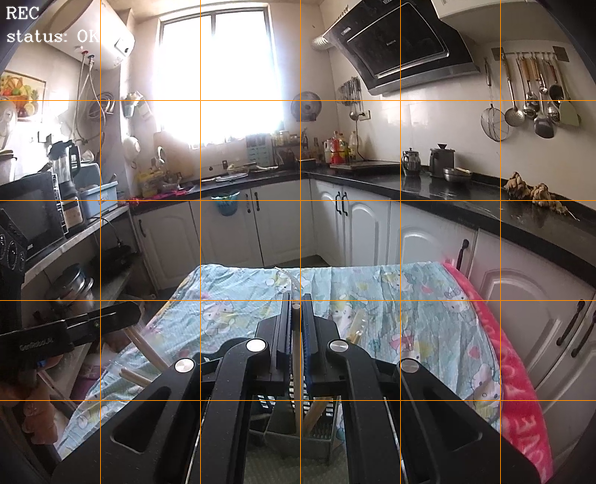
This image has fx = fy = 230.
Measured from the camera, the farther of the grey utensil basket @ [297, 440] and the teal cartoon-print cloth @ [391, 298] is the teal cartoon-print cloth.
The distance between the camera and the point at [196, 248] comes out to 145 cm.
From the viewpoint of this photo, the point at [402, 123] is 123 cm away.
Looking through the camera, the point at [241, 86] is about 166 cm away.
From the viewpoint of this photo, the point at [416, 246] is 72 cm away.
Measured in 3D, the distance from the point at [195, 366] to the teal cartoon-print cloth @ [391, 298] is 47 cm.
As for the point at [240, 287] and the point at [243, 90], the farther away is the point at [243, 90].
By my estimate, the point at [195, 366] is 6 cm from the camera.
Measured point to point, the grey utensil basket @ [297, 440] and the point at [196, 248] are 148 cm apart.
